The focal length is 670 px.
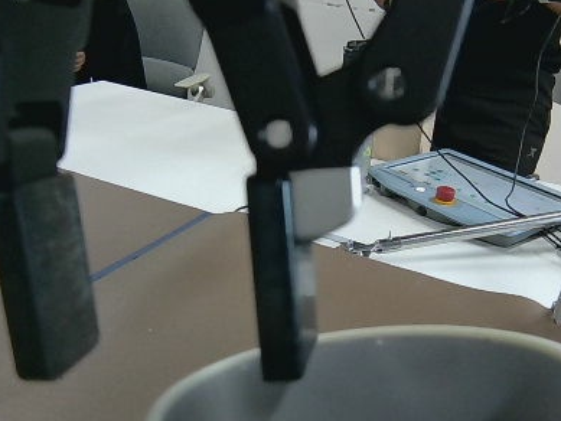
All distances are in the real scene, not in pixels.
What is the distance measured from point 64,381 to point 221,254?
0.713 ft

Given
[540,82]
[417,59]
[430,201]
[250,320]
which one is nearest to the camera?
[417,59]

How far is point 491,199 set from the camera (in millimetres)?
1015

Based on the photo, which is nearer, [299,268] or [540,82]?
[299,268]

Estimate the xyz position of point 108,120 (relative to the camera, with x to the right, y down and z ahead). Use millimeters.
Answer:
(-339, -178, 1369)

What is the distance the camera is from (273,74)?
12.0cm

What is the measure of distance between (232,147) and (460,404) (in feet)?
3.755

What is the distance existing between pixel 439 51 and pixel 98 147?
3.794 ft

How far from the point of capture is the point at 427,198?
1010mm

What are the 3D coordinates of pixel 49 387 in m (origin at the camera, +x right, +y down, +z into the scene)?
(-0.152, 0.117, 0.450)

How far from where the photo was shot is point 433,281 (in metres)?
0.611

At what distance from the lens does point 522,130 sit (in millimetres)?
1468

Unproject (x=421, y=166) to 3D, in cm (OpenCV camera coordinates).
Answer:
(24.2, -7.5, 113.1)

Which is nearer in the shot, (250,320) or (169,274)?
(250,320)

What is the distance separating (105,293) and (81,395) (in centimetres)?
13.3

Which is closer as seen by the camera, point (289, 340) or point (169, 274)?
point (289, 340)

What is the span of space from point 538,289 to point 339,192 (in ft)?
2.524

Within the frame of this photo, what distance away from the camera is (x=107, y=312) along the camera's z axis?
0.537 m

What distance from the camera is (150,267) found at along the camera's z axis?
609 mm

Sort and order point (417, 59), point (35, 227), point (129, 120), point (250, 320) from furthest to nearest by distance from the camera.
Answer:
point (129, 120)
point (250, 320)
point (35, 227)
point (417, 59)

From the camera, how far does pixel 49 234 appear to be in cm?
14.1

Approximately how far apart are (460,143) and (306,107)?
142.0 centimetres

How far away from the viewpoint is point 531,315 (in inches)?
21.94
